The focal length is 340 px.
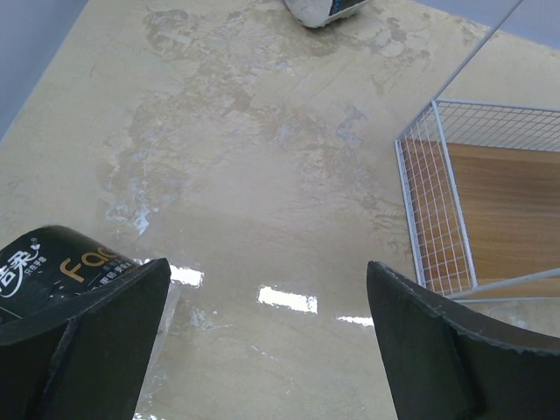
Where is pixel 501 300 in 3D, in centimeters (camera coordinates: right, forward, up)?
(24.0, 37.4, -9.7)

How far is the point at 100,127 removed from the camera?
0.357 meters

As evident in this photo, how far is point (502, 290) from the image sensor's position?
1.199 ft

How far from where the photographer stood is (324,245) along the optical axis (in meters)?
0.358

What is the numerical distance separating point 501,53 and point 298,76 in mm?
340

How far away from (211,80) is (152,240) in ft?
0.664

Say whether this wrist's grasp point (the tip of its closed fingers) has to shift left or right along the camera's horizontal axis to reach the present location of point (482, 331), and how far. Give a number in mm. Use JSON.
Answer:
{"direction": "right", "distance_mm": 52}

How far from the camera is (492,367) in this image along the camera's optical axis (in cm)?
6.3

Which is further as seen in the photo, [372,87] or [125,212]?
[372,87]

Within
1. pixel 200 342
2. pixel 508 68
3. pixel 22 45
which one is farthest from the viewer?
pixel 508 68

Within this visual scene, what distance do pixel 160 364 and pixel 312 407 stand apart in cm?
13.9

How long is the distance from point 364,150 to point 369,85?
0.334ft

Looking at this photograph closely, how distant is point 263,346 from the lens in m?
0.313

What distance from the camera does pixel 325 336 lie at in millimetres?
326

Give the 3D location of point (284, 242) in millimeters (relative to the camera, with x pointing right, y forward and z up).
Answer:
(-1, 351, -31)

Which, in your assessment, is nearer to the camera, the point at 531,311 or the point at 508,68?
the point at 531,311

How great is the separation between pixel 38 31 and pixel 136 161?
0.662ft

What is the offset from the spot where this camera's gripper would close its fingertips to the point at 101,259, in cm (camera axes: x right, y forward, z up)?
(-12.0, 8.8, -0.8)

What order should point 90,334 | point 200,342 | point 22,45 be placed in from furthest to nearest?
point 22,45
point 200,342
point 90,334

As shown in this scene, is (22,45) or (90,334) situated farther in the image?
(22,45)

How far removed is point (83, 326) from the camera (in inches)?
3.25

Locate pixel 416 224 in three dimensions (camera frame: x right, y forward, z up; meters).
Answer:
(0.145, 0.378, -0.013)

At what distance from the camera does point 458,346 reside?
74mm

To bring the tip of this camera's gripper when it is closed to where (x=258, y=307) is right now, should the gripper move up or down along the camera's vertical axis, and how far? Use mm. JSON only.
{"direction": "down", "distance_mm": 66}

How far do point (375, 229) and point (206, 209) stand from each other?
0.600 feet

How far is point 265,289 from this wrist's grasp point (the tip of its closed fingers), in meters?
0.190

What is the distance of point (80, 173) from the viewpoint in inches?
13.24
